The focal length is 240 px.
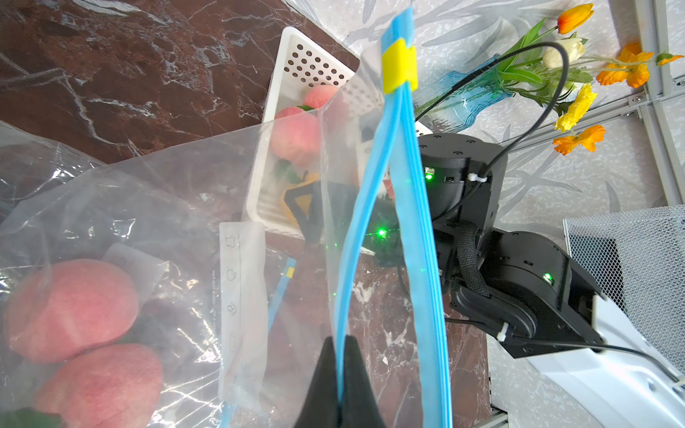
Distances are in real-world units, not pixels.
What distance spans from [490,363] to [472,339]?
0.186 meters

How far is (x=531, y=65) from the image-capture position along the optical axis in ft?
1.389

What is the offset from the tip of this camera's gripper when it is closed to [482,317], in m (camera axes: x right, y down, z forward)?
(0.108, 0.025, 0.087)

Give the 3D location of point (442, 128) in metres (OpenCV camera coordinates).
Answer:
(0.246, -0.190, 0.579)

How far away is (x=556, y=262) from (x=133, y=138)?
424 mm

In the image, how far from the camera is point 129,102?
0.885ft

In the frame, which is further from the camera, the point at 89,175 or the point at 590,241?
the point at 590,241

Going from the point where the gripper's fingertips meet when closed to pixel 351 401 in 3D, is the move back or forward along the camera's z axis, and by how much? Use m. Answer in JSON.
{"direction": "back", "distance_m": 0.031}

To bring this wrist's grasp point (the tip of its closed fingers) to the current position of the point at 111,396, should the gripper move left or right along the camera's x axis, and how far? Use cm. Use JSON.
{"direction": "left", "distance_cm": 18.9}

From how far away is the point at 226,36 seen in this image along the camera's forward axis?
13.78 inches

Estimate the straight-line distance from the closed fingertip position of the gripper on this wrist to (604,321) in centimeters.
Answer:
20.6

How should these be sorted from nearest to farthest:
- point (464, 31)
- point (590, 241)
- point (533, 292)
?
point (533, 292), point (464, 31), point (590, 241)

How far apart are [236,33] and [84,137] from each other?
239 mm

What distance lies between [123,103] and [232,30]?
18.5 cm

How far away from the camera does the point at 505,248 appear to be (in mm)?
198

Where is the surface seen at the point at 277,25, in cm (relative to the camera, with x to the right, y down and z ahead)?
(-10.8, -29.7, 40.7)

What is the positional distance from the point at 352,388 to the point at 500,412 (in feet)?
2.881

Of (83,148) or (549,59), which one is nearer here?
(83,148)

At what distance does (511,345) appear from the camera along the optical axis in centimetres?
19.1

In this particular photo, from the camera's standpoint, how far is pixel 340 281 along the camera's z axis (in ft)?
0.246

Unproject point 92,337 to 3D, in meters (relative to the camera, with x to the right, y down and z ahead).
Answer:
(-0.206, 0.097, 0.198)

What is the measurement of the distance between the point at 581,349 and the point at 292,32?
415mm

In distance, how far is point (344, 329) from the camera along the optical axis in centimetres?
7.5

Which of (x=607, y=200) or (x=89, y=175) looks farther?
(x=607, y=200)

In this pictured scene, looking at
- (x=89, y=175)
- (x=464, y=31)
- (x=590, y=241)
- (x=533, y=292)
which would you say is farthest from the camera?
(x=590, y=241)

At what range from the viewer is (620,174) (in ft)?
1.942

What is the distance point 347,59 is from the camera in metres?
0.500
